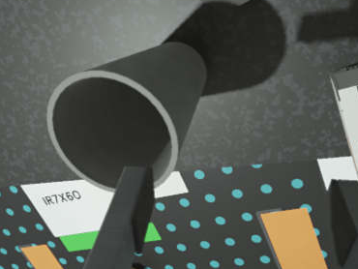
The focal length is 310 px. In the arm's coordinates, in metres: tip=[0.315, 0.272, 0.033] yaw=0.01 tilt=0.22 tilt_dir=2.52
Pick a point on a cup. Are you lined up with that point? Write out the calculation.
Cup: at (125, 118)
Spot straight below the gripper: (262, 76)
Offset right in the picture ~ -0.085 m
Offset up in the picture ~ -0.023 m
Picture right, in the arm's axes = (cos(yaw), sin(yaw)) = (cos(0.01), sin(0.01)) = (1.000, 0.010)
Picture up, in the arm's axes = (-sin(yaw), cos(yaw)) = (-0.010, 1.000)
Move = offset right * picture right + offset up * picture up = -0.085 * (1.000, 0.010) + (-0.023) * (-0.010, 1.000) = (-0.085, -0.024) m
Goal = tip + move = (0.315, 0.272) + (-0.085, -0.024) = (0.230, 0.248) m
Distance to move = sqrt((-0.085)**2 + (-0.024)**2) = 0.088 m
Lined up (within 0.02 m)? 0.088 >= 0.02, so no
